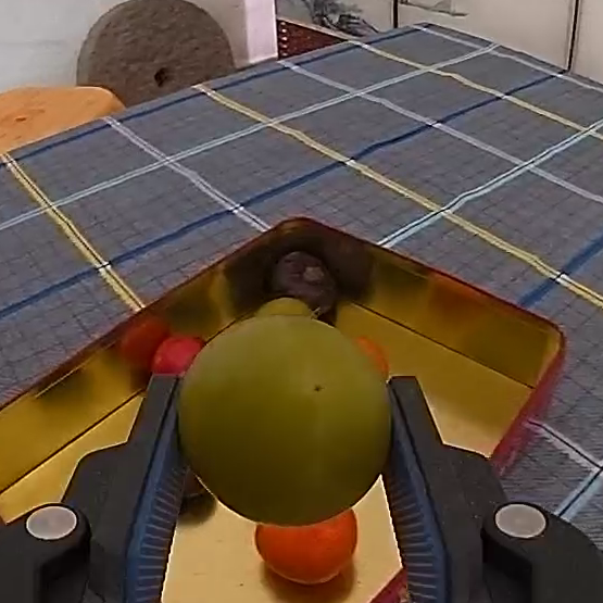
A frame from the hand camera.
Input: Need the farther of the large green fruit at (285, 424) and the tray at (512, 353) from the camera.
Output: tray
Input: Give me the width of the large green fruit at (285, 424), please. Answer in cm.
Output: 3.7
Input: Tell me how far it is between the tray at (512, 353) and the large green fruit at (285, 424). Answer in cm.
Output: 25.8
